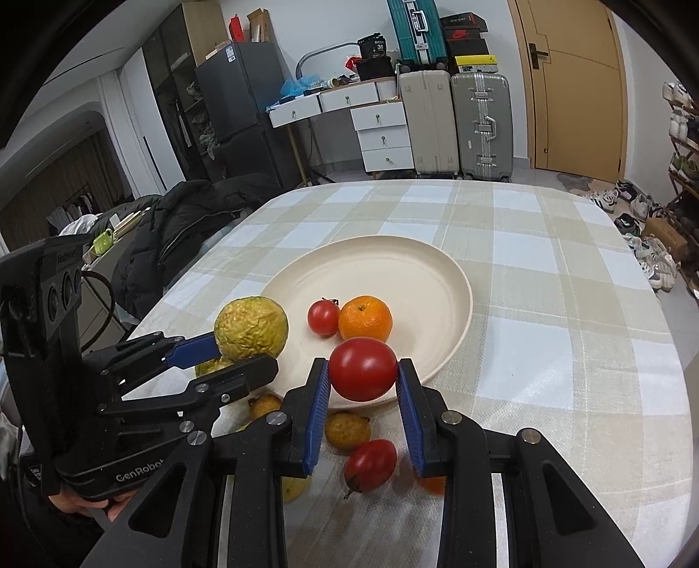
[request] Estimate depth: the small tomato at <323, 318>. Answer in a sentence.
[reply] Its depth is about 22.4 cm.
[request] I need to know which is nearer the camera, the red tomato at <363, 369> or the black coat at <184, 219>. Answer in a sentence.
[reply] That's the red tomato.
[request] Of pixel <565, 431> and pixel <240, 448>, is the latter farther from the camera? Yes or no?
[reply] No.
